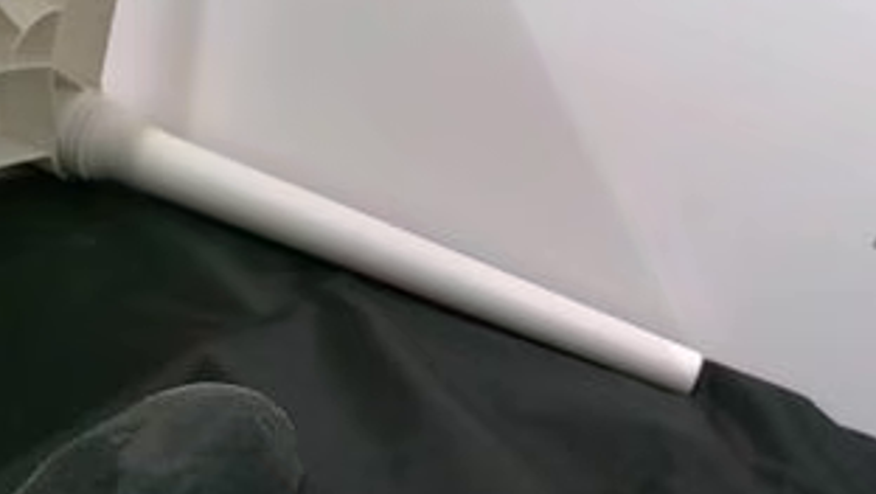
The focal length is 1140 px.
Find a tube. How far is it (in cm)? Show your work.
Pixel: (108, 141)
Opposite edges: (59, 126), (695, 381)
Span in the image = sqrt((695 - 59)^2 + (381 - 126)^2) = 685 px
Actual span ≈ 36.6 cm
Distance = focal length * actual span / span in the image = 1140 * 36.6 / 685 = 60.9 cm
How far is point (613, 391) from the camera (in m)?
0.56
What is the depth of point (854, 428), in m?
0.61
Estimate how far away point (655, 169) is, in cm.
60.9
